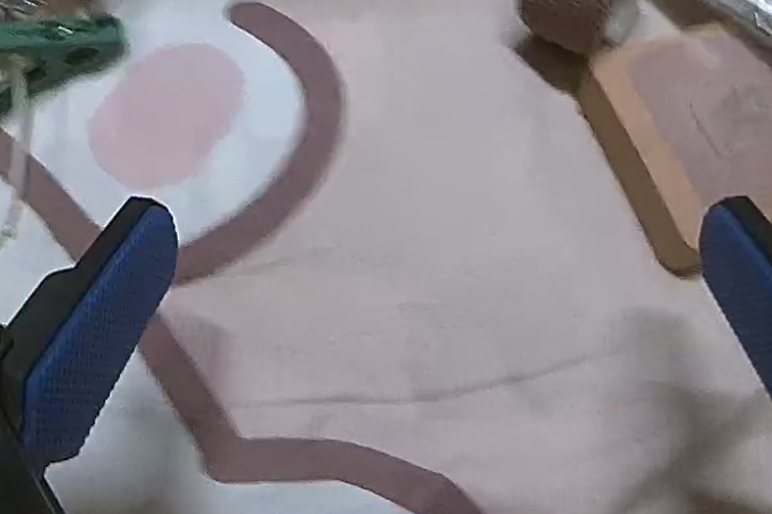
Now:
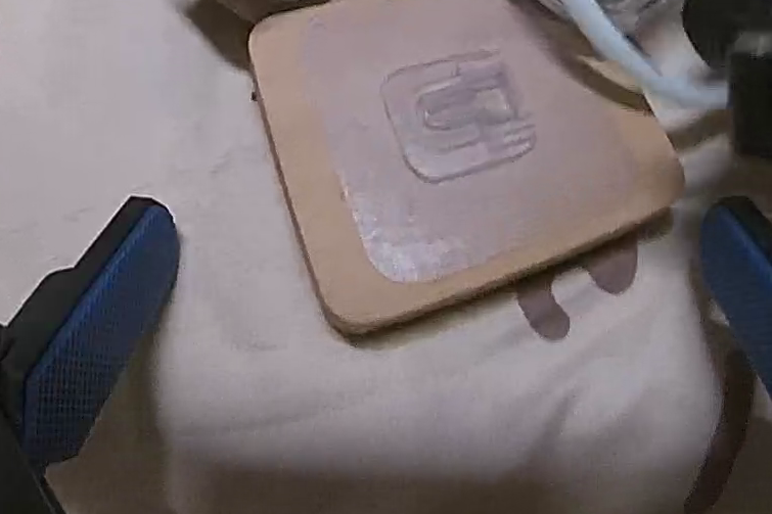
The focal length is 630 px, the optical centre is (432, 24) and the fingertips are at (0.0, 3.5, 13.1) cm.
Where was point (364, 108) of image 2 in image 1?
[683, 116]
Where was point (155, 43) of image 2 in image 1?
[497, 74]
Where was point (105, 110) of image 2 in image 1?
[464, 128]
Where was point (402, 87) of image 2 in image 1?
[701, 101]
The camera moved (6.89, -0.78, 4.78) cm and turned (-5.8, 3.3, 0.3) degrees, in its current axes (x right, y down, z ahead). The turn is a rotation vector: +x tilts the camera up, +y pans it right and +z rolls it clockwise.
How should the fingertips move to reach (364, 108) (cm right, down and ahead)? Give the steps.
Same point in image 1: (683, 116)
Lens distortion: noticeable, but triangulation still works here
With the camera's turn undone = (683, 116) rotated by (5.8, -3.3, -0.3) degrees = (640, 49)
Shift in x = 640 - 364 = 276 px
Pixels from centre = 640 - 432 = 208 px
Depth = (focal length · move right - pixels from centre · move ahead) / shift = (630 · 6.89 - 208 · 4.78) / 276 = (4340.7 - 994.24) / 276 = 3346.46 / 276 = 12.1 cm
Right of the camera = (x - centre x) · depth / focal length = (364 - 432) · 12.1 / 630 = -1.3 cm
Down from the camera = (y - centre y) · depth / focal length = (108 - 24) · 12.1 / 630 = 1.6 cm
From the fingertips = (right, down, depth) - fingertips = (-1.3, 1.6, 12.1) - (0.0, 3.5, 13.1) = (-1.3, -1.9, -1.0) cm
If I closed now, would that point be between the fingertips? no
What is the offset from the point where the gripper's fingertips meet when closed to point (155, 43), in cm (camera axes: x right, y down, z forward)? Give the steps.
Same point in image 1: (497, 74)
Lens distortion: noticeable, but triangulation still works here
With the camera's turn undone = (497, 74) rotated by (5.8, -3.3, -0.3) degrees = (460, 10)
Shift in x = 460 - 155 = 305 px
Pixels from centre = 460 - 432 = 28 px
Depth = (focal length · move right - pixels from centre · move ahead) / shift = (630 · 6.89 - 28 · 4.78) / 305 = (4340.7 - 133.84) / 305 = 4206.86 / 305 = 13.8 cm
Right of the camera ≈ -6.5 cm
Down from the camera ≈ 0.4 cm
From the fingertips = (right, down, depth) - fingertips = (-6.5, 0.4, 13.8) - (0.0, 3.5, 13.1) = (-6.5, -3.1, 0.7) cm
If I closed now, would that point be between the fingertips? no
